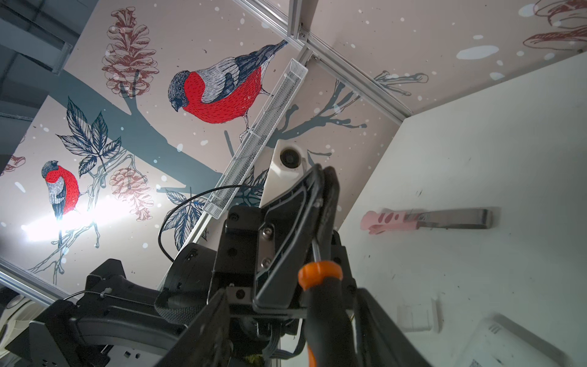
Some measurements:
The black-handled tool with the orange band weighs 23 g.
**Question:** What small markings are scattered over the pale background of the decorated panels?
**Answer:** White spots and specks

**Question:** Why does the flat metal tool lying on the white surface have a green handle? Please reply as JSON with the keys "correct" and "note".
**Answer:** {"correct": false, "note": "The handle of the tool lying on the white surface is pink, not green."}

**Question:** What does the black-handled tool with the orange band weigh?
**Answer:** 23 g

**Question:** Point 405,150 or the screwdriver near 320,305: which one is nearer the camera? Tell me briefly.
**Answer:** Looks like the screwdriver near 320,305.

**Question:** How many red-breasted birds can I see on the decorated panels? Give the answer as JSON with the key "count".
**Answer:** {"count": 2}

